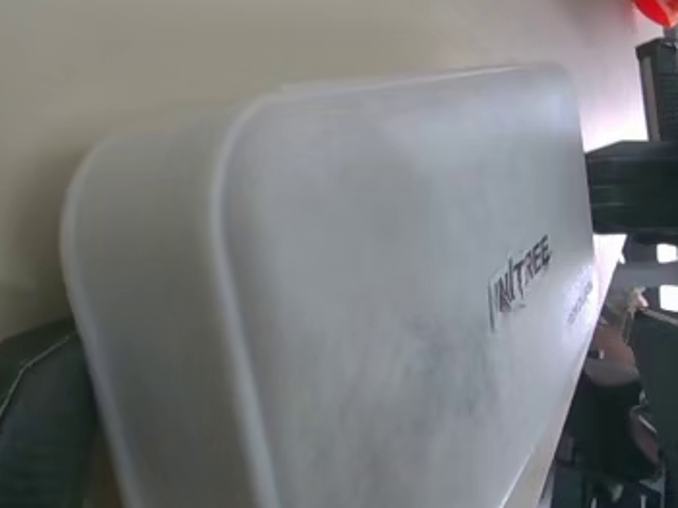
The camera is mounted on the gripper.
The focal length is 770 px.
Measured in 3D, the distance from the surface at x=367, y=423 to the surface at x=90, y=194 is 0.042 metres.
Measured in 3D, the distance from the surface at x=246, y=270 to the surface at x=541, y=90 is 0.125 metres.
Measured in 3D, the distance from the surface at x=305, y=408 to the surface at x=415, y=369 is 0.030 metres.
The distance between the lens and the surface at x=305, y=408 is 0.079 metres.
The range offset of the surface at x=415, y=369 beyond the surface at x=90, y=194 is 0.026 metres.
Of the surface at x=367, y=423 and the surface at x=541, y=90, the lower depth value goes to the surface at x=367, y=423.
